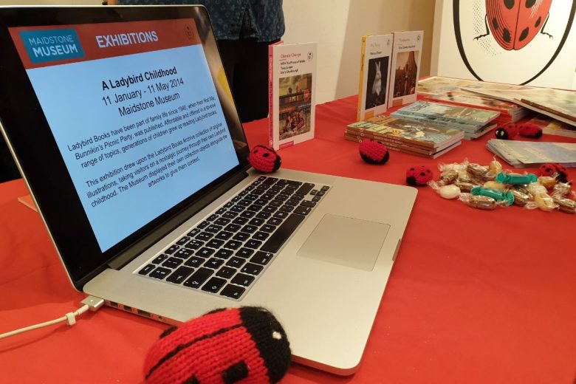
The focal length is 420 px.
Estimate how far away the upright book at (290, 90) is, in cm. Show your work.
Edges: (293, 43), (291, 145)
True size ≈ 22.8 cm
Apparent size = √((293 - 291)² + (145 - 43)²) = 102 px
Distance = focal length × true size / apparent size = 420 × 22.8 / 102 = 93.9 cm
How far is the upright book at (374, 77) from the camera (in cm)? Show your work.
Edges: (377, 34), (372, 117)
True size ≈ 22.2 cm
Apparent size = √((377 - 372)² + (117 - 34)²) = 83 px
Distance = focal length × true size / apparent size = 420 × 22.2 / 83 = 112.3 cm
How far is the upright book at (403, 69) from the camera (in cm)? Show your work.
Edges: (408, 30), (402, 105)
True size ≈ 22.5 cm
Apparent size = √((408 - 402)² + (105 - 30)²) = 75 px
Distance = focal length × true size / apparent size = 420 × 22.5 / 75 = 126.0 cm
